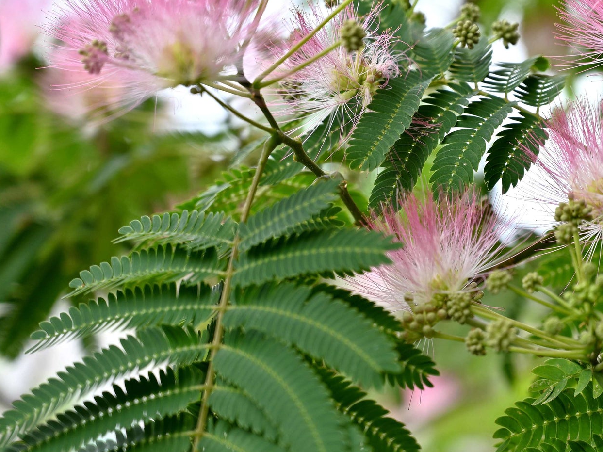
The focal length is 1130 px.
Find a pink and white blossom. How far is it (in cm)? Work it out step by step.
Location: (150, 24)
Endpoints: (52, 33), (249, 15)
Size in the image = √((249 - 52)² + (33 - 15)²) = 198 px
Actual size ≈ 6.1 cm
Distance from the camera = focal length × actual size / size in the image = 1130 × 6.1 / 198 = 34.8 cm
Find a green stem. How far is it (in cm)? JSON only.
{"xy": [219, 325], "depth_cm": 33.5}
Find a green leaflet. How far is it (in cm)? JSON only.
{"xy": [94, 421], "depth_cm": 32.9}
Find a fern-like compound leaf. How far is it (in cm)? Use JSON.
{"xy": [99, 374], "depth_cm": 33.4}
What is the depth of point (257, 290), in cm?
33.7
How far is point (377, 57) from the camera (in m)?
0.38
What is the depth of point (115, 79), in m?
0.38
